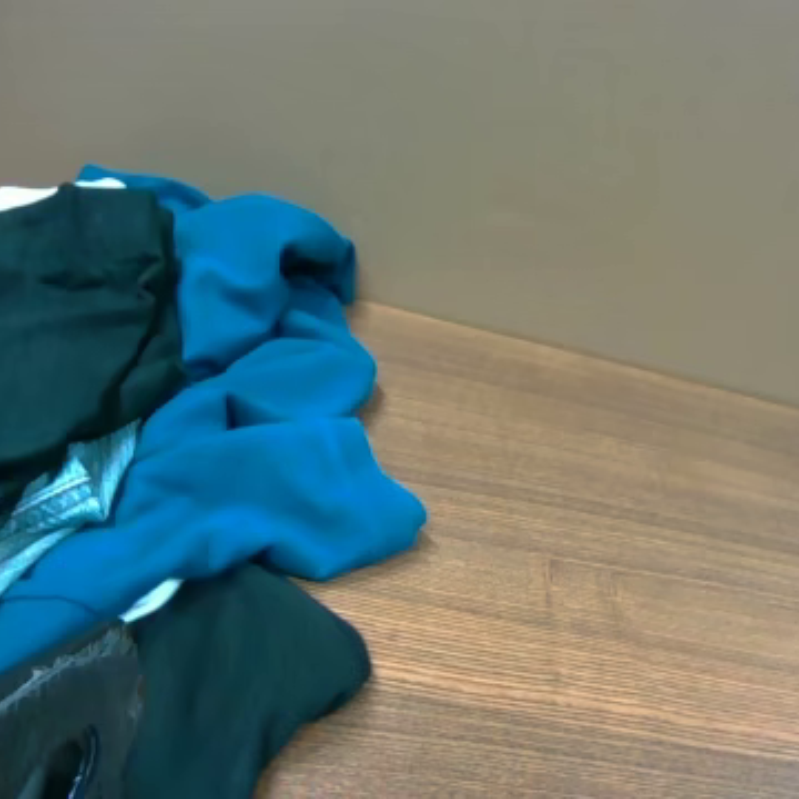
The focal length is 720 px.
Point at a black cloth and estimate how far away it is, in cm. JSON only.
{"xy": [254, 658], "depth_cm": 26.7}
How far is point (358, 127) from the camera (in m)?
0.538
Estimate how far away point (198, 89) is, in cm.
52.2
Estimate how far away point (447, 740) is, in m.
0.279
